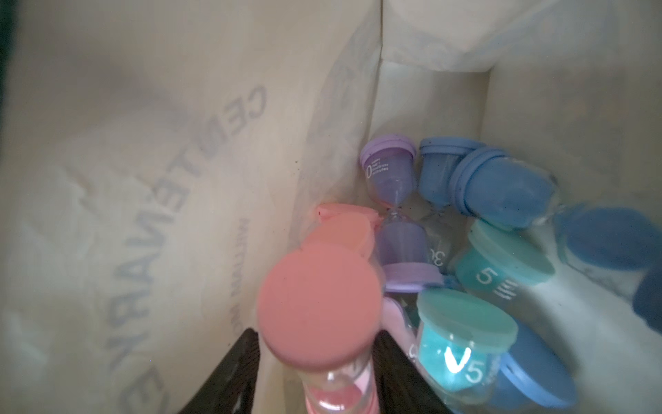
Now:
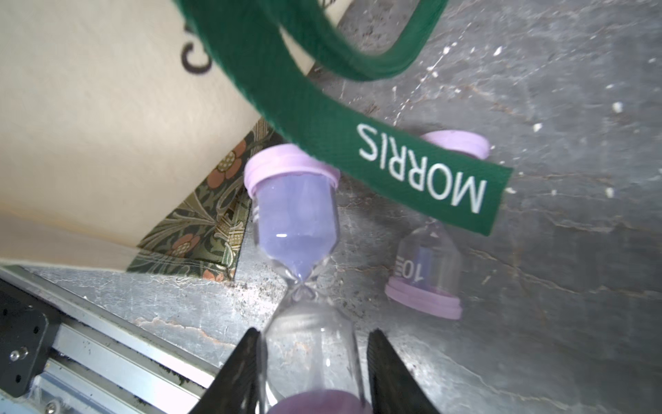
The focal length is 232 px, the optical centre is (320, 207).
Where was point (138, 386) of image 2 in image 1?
out of view
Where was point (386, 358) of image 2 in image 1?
on the gripper
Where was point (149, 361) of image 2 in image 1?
out of view
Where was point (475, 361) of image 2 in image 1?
out of view
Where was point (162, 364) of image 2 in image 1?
out of view
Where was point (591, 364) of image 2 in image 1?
out of view
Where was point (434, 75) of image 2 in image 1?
out of view
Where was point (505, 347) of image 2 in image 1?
out of view
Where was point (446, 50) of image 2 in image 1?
out of view
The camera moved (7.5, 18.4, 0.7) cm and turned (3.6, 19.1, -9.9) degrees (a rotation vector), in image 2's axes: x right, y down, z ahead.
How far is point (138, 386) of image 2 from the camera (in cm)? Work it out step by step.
In image 1: out of view, so can't triangulate
Estimated depth ≈ 19.1 cm
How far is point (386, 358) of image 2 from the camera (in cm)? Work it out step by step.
In image 1: it moves with the camera, so can't triangulate
Estimated depth ≈ 7.5 cm
